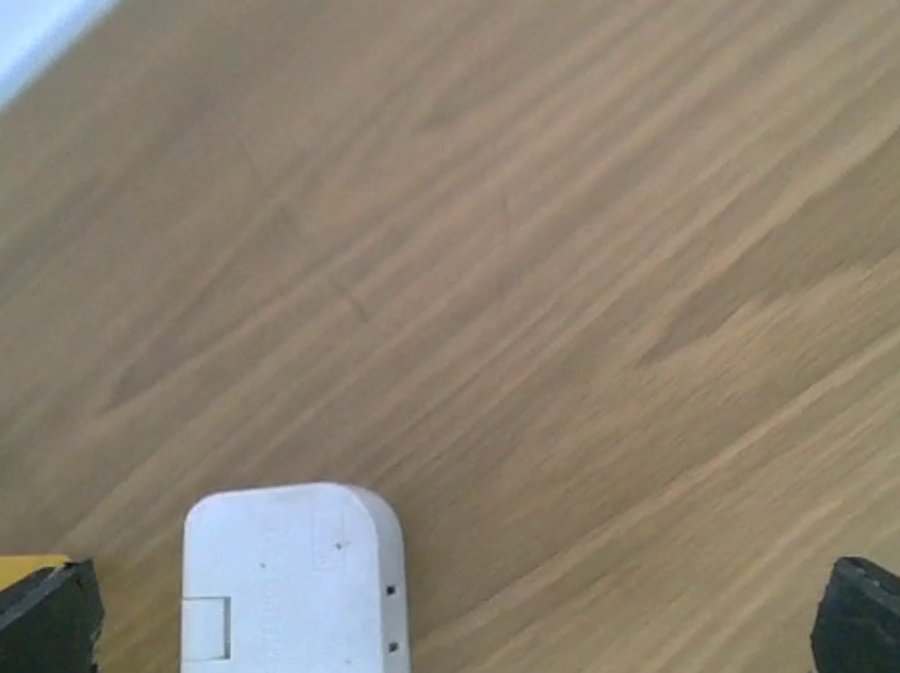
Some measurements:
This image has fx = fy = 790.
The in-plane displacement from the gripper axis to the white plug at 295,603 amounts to 1.4 inches to the left and 2.5 inches down.
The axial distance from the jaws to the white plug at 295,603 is 2.6 inches.
